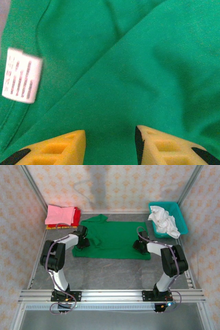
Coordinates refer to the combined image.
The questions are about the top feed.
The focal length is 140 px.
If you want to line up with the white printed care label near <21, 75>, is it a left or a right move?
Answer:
left
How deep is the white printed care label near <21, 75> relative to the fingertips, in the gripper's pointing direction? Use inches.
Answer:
approx. 0.5 inches
